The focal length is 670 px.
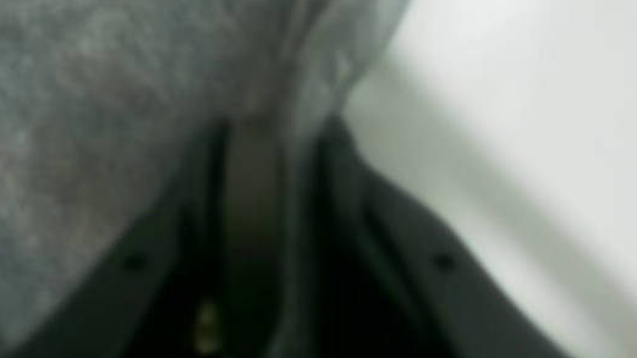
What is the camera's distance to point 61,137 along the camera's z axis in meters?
0.13

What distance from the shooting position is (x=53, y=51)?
13.3 centimetres

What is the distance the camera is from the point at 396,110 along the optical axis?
113mm

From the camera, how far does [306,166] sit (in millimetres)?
106

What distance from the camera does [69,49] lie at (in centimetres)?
13.2

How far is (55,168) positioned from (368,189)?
7.1 centimetres

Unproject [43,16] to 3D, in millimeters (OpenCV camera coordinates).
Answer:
(-56, -33, 136)

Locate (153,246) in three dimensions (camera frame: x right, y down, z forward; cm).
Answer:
(-2.2, 0.9, 8.6)

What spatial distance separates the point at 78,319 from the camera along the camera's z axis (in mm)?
72

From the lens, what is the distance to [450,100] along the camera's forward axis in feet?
0.37

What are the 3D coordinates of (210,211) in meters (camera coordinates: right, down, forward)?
(-0.016, 0.005, 0.097)

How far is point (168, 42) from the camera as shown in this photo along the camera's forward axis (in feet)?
0.41

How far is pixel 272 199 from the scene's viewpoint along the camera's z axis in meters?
0.10
